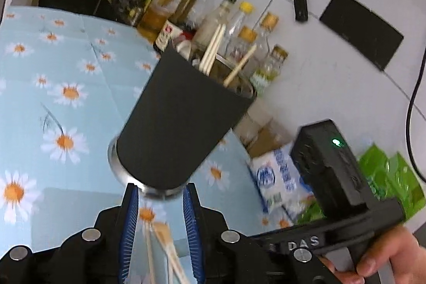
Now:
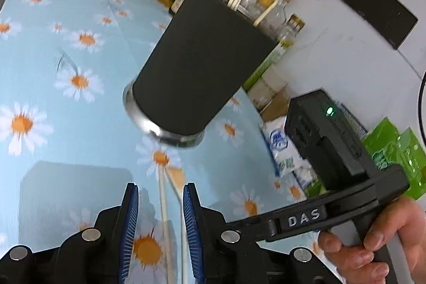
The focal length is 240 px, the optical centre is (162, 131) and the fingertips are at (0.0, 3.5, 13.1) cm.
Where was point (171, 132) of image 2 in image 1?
[155, 188]
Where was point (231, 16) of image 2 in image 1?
[204, 82]
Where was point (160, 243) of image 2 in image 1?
out of view
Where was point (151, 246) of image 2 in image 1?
out of view
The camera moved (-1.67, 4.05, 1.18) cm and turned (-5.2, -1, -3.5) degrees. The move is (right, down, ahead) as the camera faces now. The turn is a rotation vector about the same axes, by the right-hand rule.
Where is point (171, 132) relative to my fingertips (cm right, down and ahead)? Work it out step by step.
Same point in image 1: (155, 188)
Lens distortion: small
Corrected for the turn = (155, 188) rotated by (5.2, 1, 3.5) degrees = (157, 165)
Disparity in y = 165 − 132 = 33 px
Pixels from centre = 165 − 131 = 34 px
Depth = (focal length × move down − pixels from centre × move ahead) / disparity = (240 × 4.05 − 34 × 1.18) / 33 = (972 − 40.12) / 33 = 931.88 / 33 = 28.2 cm
Right of the camera = (x − centre x) × depth / focal length = (171 − 162) × 28.2 / 240 = 1.1 cm
Down from the camera = (y − centre y) × depth / focal length = (132 − 131) × 28.2 / 240 = 0.1 cm
From the fingertips = (right, down, depth) − fingertips = (1.1, 0.1, 28.2) − (0.0, 3.5, 13.1) = (1.1, -3.4, 15.1) cm
Between the fingers? no
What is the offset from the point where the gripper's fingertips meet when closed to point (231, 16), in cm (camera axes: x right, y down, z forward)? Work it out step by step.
Same point in image 1: (204, 82)
Lens distortion: too large to triangulate
Depth ≈ 18.1 cm
Right of the camera ≈ 5.9 cm
Down from the camera ≈ -9.7 cm
From the fingertips = (right, down, depth) − fingertips = (5.9, -9.7, 18.1) − (0.0, 3.5, 13.1) = (5.9, -13.2, 5.0) cm
Between the fingers? no
